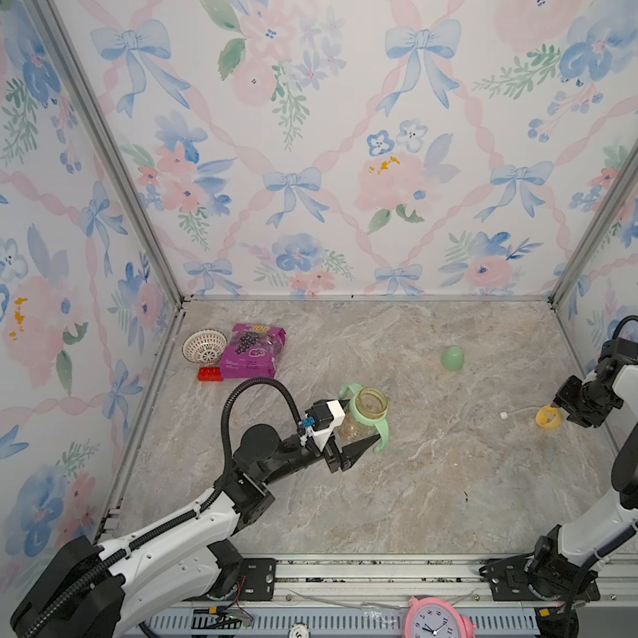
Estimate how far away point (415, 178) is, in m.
0.982
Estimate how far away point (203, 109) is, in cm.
85.1
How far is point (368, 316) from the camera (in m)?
1.196
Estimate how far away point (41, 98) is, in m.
0.717
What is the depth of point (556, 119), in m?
0.876
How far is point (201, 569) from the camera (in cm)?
61.0
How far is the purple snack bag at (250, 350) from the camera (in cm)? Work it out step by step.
Edges: (221, 350), (279, 350)
Actual span ≈ 15.0 cm
Span in pixels = 279 - 221 = 58 px
Focal length ≈ 400 px
Distance = focal length · actual span / span in pixels = 400 · 15.0 / 58 = 103.4 cm
